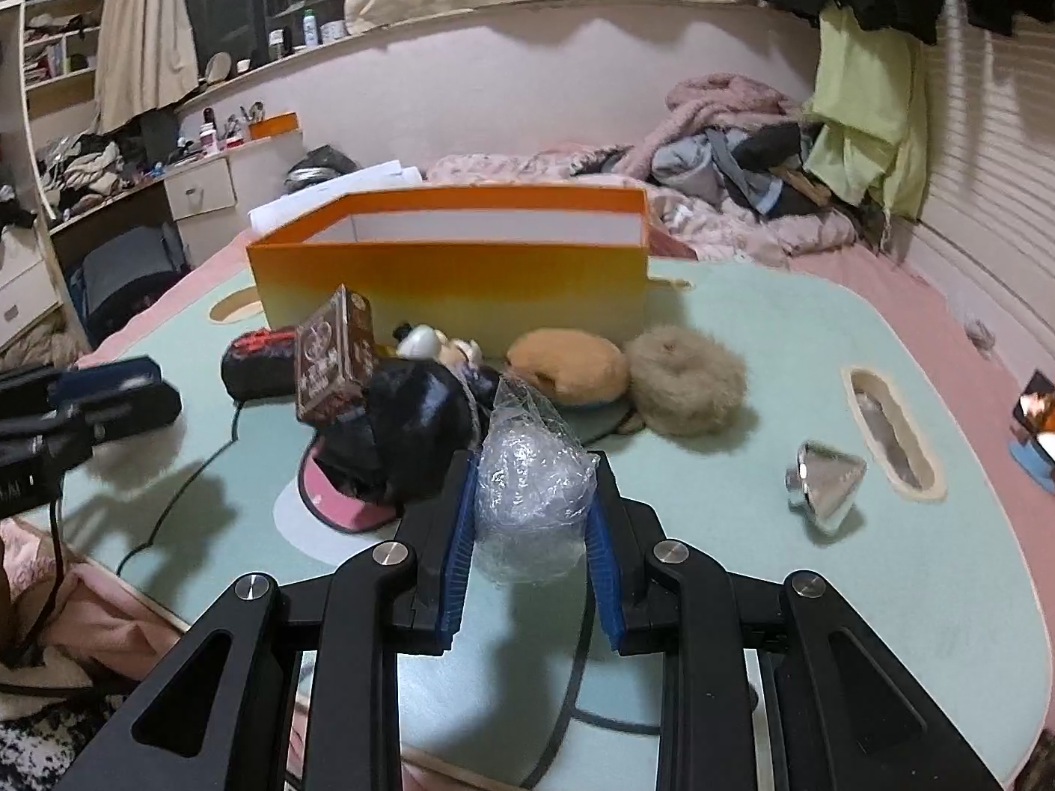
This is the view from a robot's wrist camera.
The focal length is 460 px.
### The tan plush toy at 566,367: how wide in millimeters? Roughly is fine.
51 mm

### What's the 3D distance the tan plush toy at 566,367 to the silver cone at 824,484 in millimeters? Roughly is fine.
110 mm

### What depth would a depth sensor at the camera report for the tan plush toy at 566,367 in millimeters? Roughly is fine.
184 mm

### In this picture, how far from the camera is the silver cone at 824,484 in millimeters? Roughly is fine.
130 mm

